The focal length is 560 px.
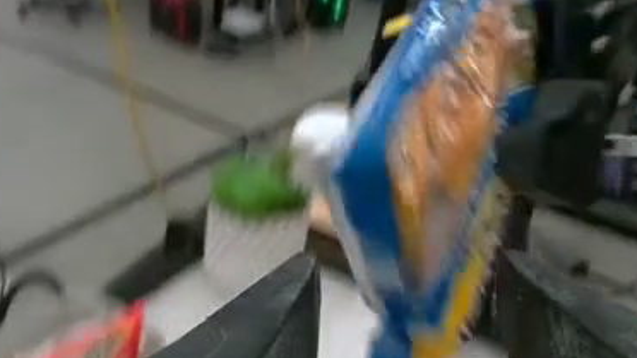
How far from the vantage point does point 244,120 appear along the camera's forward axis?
3.296 metres

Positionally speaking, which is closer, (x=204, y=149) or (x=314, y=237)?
(x=314, y=237)

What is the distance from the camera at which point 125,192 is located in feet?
8.001

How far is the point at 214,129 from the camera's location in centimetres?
312.1

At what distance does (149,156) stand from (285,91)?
1286mm

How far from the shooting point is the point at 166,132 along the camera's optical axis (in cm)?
300.9

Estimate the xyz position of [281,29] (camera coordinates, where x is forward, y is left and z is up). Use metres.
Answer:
(4.685, 0.296, 1.241)

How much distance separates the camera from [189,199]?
247.6 centimetres

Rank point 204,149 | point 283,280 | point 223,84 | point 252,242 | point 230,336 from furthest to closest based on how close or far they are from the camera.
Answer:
point 223,84, point 204,149, point 252,242, point 283,280, point 230,336

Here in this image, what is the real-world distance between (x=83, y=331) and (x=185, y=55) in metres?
3.777

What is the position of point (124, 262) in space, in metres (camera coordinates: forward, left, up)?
(2.053, 0.696, -0.305)

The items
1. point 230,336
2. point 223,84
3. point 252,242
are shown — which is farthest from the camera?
point 223,84

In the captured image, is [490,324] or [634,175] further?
[490,324]

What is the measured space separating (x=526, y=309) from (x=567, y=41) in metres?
0.219

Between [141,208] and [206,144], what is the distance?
0.679 metres

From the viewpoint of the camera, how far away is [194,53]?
413.0 cm

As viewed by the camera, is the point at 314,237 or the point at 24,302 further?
the point at 24,302

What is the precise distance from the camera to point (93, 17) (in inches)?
175.37

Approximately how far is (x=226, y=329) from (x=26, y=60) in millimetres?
3922

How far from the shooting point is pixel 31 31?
3.949 m

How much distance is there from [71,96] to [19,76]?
14.41 inches

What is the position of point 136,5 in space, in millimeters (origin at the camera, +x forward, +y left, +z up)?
(4891, 1548, 1479)

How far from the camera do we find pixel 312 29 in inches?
200.27
